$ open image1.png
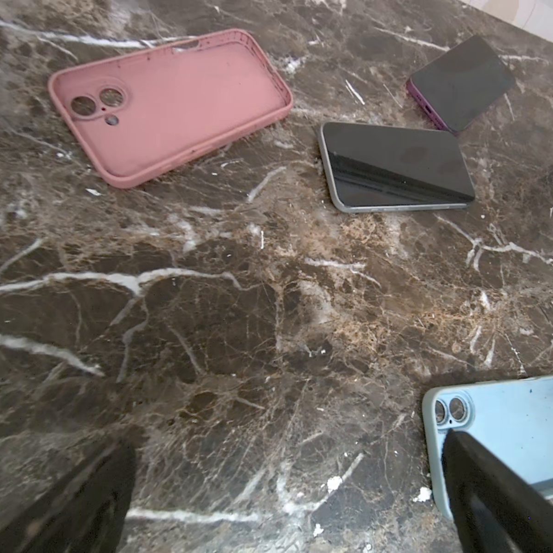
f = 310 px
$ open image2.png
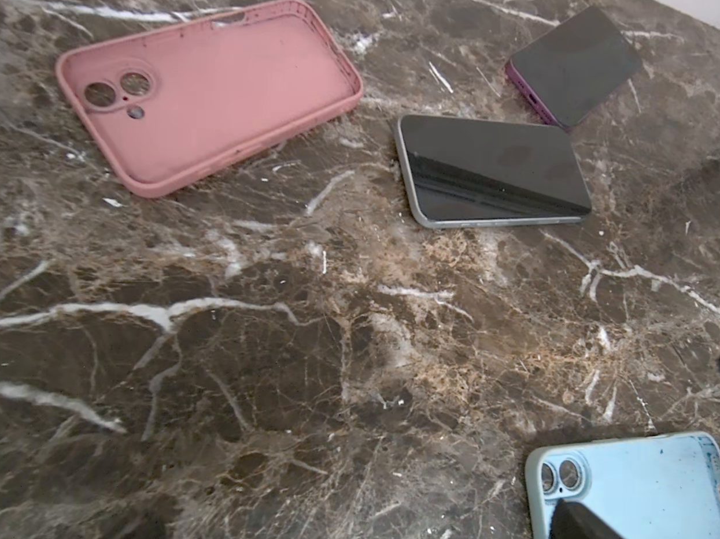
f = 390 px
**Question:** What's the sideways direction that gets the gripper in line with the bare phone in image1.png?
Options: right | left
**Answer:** right

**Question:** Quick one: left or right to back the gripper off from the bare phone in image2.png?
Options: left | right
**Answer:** left

